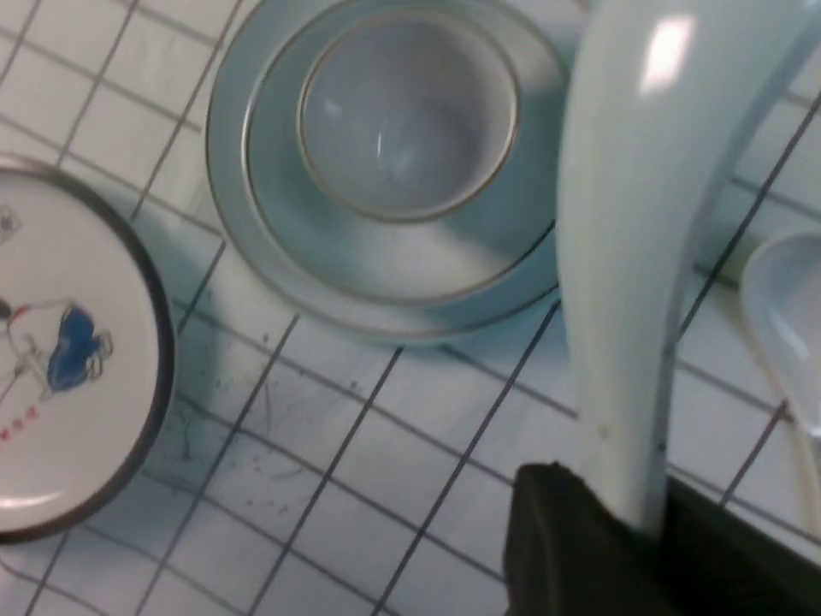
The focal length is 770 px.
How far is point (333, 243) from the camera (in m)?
0.316
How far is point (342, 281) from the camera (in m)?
0.302
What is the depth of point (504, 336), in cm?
33.2
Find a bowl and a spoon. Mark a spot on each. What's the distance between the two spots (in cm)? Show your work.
Bowl: pixel (410, 91), depth: about 27.7 cm
Spoon: pixel (787, 285), depth: about 29.3 cm
Difference across the image: about 15.9 cm
Depth difference = 29.3 - 27.7 = 1.6 cm
Distance = sqrt(difference across the image^2 + depth difference^2) = sqrt(15.9^2 + 1.6^2) = 16.0 cm
